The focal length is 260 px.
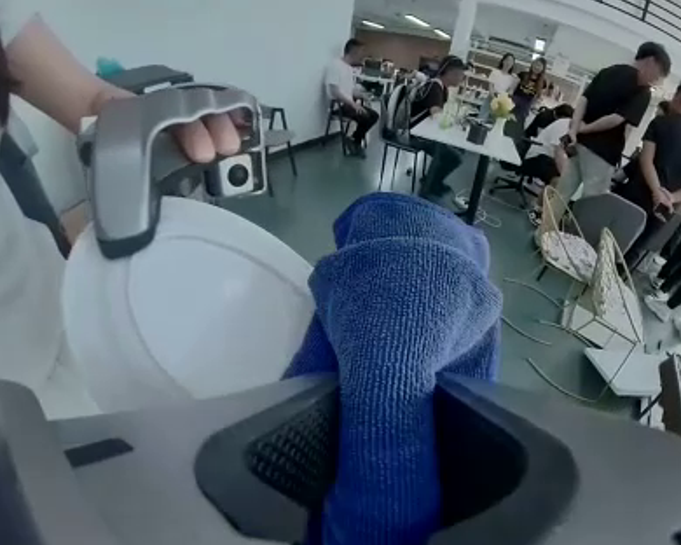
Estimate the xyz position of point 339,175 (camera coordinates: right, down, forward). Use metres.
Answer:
(-0.029, -0.989, 2.601)

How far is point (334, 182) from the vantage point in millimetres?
2483

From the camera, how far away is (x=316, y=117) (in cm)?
286.6

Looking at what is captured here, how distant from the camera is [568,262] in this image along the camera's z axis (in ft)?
3.148

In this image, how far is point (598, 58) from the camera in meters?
2.051

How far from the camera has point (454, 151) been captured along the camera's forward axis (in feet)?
6.212

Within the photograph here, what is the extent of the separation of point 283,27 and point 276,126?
3.164ft

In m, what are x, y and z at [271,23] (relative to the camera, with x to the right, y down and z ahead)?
(-0.709, -2.112, 1.727)

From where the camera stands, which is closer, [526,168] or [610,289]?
[610,289]

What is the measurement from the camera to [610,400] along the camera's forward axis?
90.5 centimetres

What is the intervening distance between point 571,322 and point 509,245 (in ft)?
2.629

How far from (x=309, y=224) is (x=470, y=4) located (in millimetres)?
4278

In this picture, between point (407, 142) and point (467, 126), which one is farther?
point (407, 142)

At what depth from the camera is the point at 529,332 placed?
1273mm

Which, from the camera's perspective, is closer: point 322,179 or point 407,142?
point 407,142

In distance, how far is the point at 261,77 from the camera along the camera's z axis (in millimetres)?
2044

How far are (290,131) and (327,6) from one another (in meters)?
1.550

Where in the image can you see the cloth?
[402,327]
